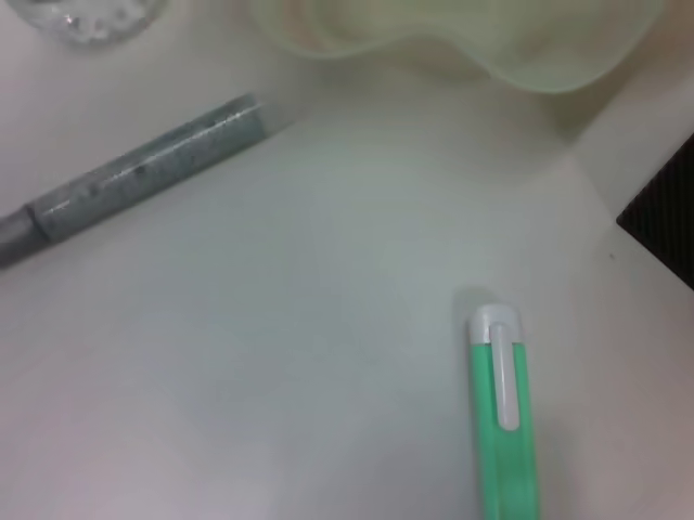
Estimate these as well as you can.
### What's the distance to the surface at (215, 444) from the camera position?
20.2 centimetres.

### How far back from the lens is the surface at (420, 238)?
Looks like 22.0 centimetres.

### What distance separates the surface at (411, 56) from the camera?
Close to 24.0 centimetres.

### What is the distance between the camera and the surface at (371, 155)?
22.9 centimetres.

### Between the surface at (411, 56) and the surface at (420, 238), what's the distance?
Straight line: 7.0 centimetres.

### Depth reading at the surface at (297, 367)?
Roughly 20.8 centimetres from the viewpoint.

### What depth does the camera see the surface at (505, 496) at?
It's roughly 18.3 centimetres from the lens.

